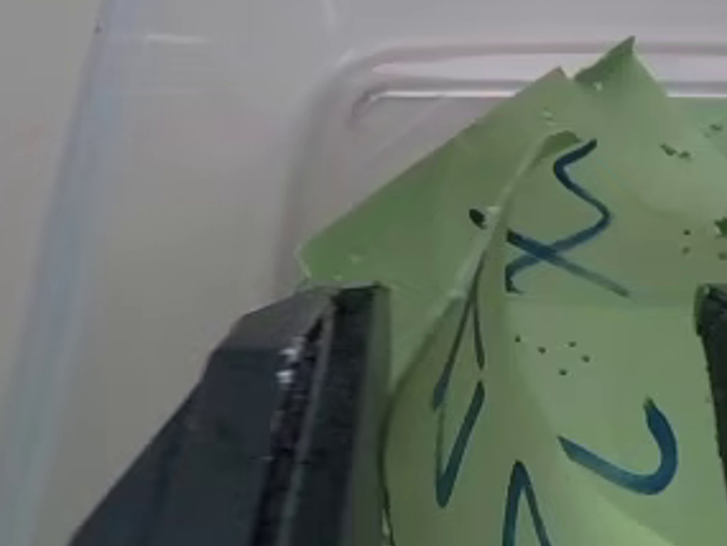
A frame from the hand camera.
Prompt: Which is at less depth: the spot at pixel column 440, row 172 or the spot at pixel column 103, row 519?
Response: the spot at pixel column 103, row 519

Prompt: Which is at less depth: the spot at pixel column 327, row 475 or the spot at pixel column 460, row 67?
Response: the spot at pixel column 327, row 475

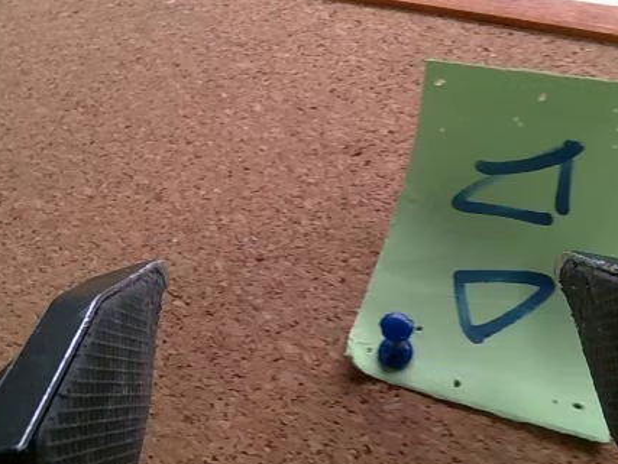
Prompt: Which is at less depth: the spot at pixel column 135, row 113 or the light green square note at column 517, row 240?
Response: the light green square note at column 517, row 240

Prompt: Which is at less depth: the spot at pixel column 78, row 340 or the spot at pixel column 342, row 179?
Response: the spot at pixel column 78, row 340

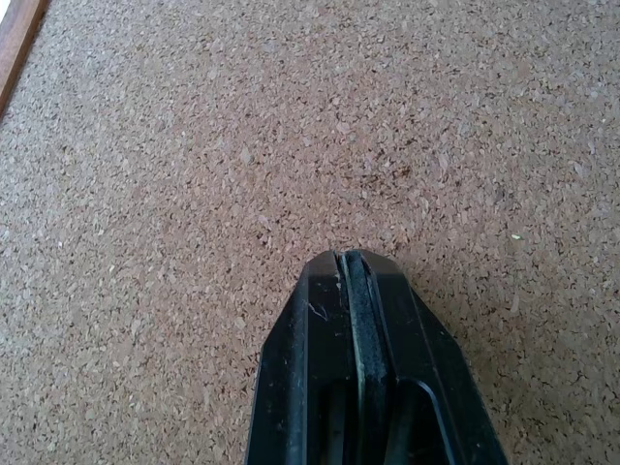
Prompt: Which is at less depth: the spot at pixel column 457, row 135 or the spot at pixel column 423, row 328?
Response: the spot at pixel column 423, row 328

